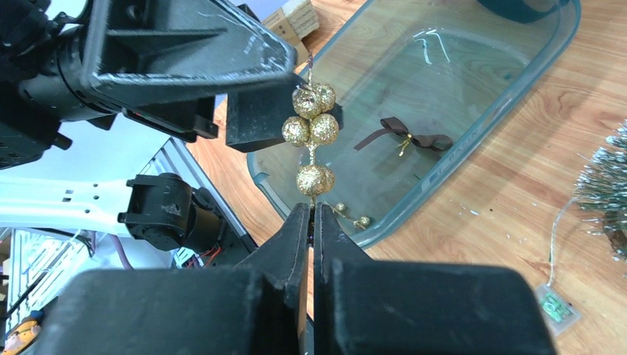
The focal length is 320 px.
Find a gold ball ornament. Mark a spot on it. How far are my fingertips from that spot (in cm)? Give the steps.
Where the fingertips would meet: at (297, 214), depth ≈ 14.9 cm
Gold ball ornament: at (294, 129), depth ≈ 14.2 cm
Ahead = object depth - fingertip depth = 14.2 - 14.9 = -0.7 cm
Right of the fingertips ≈ -0.1 cm
Down from the fingertips ≈ -3.8 cm
Straight-line distance = √(ahead² + right² + down²) = √((-0.7)² + (-0.1)² + (-3.8)²) = 3.9 cm
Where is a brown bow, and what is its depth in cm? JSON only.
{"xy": [436, 142], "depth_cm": 37.4}
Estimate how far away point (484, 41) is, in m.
0.411
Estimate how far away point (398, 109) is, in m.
0.437
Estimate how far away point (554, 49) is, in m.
0.277
